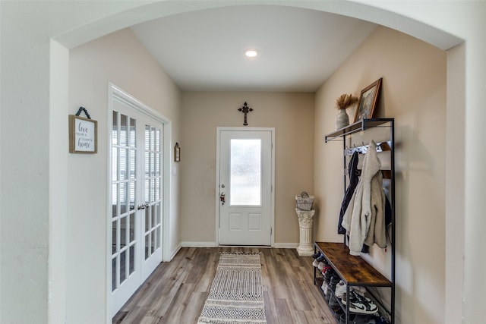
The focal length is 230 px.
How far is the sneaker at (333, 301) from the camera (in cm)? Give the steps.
Edge pixels: (331, 292), (337, 307)
Physical size across the line of sight ≈ 14.5 cm
Apparent size = √((337 - 331)² + (307 - 292)²) = 16 px
Depth = focal length × physical size / apparent size = 230 × 14.5 / 16 = 208.4 cm
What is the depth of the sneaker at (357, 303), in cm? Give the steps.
Edge pixels: (342, 295), (376, 312)
Physical size across the line of sight ≈ 29.4 cm
Apparent size = √((376 - 342)² + (312 - 295)²) = 38 px
Depth = focal length × physical size / apparent size = 230 × 29.4 / 38 = 177.9 cm
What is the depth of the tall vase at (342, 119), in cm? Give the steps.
Edge pixels: (342, 108), (342, 128)
Physical size across the line of sight ≈ 20.4 cm
Apparent size = 128 - 108 = 20 px
Depth = focal length × physical size / apparent size = 230 × 20.4 / 20 = 234.6 cm
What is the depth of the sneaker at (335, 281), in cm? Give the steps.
Edge pixels: (337, 274), (330, 288)
Physical size across the line of sight ≈ 14.1 cm
Apparent size = √((337 - 330)² + (288 - 274)²) = 16 px
Depth = focal length × physical size / apparent size = 230 × 14.1 / 16 = 202.7 cm
